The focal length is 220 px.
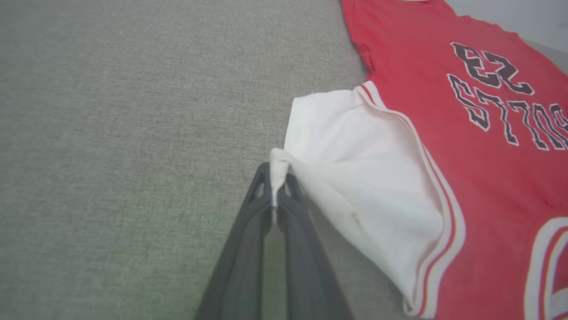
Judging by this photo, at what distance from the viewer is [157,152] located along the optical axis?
13.6 cm

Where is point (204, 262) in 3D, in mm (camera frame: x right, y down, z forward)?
(-43, 60, 116)

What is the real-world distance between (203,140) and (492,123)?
25.5 cm

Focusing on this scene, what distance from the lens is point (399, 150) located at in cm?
15.5

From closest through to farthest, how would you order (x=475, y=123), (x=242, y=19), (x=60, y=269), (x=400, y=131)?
(x=60, y=269) → (x=400, y=131) → (x=475, y=123) → (x=242, y=19)

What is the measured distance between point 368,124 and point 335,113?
2.7cm

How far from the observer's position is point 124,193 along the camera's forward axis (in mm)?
124

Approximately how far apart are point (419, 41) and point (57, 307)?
15.10 inches

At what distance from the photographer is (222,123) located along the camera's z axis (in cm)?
15.2

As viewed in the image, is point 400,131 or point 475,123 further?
point 475,123

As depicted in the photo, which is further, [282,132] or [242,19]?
[242,19]

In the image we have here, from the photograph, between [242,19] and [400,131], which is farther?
[242,19]

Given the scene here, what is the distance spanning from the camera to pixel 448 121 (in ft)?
0.61

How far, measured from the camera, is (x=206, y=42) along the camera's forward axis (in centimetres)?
19.6

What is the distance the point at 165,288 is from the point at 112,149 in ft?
0.29

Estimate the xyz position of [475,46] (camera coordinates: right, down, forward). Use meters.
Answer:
(0.258, -0.142, 0.276)

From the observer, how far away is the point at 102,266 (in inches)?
4.27

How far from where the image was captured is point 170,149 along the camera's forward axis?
13.8cm

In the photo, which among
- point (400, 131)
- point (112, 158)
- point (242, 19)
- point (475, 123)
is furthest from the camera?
point (242, 19)

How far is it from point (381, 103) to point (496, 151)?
0.350ft

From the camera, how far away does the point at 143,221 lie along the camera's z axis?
0.391 ft

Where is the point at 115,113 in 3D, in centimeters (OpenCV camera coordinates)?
(-11.6, -2.7, 14.6)

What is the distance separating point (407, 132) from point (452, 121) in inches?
2.43
